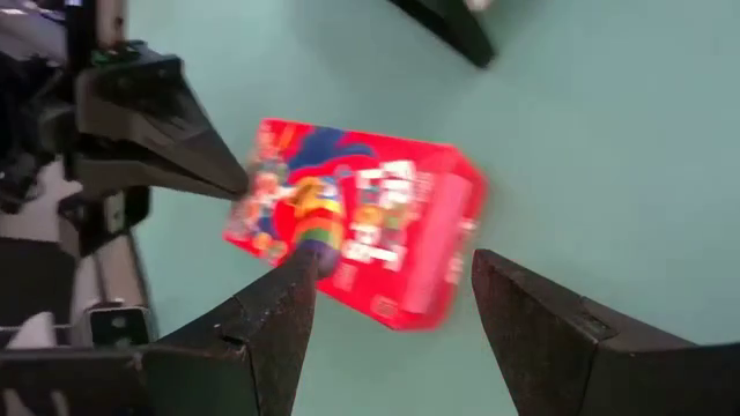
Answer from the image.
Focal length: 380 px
Tell me the gap between the fingertips and the red cereal box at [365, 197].

Estimated at 6.1 centimetres.

